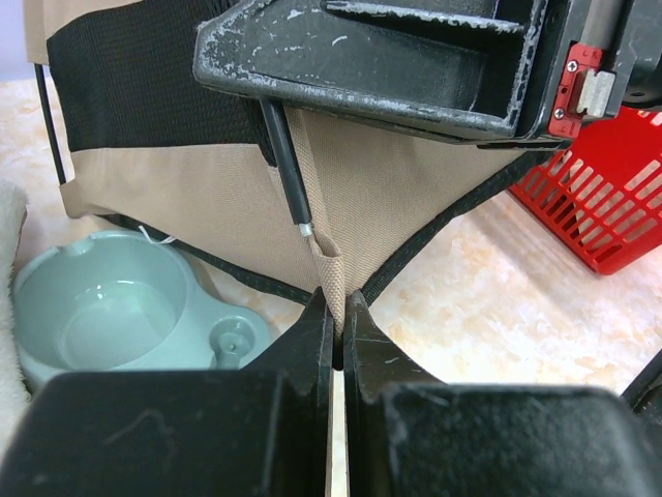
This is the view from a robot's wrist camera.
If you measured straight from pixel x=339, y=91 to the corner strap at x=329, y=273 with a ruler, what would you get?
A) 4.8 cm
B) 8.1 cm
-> A
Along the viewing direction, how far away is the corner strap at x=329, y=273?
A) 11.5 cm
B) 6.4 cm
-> A
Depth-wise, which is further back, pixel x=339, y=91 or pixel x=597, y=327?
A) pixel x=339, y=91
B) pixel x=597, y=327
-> B
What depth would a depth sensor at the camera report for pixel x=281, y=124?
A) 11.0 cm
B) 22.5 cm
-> A
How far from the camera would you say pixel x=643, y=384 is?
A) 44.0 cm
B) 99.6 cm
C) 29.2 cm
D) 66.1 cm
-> A
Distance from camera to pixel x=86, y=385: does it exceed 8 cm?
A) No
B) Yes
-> A
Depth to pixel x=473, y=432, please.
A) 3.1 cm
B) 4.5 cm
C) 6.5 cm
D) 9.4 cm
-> A
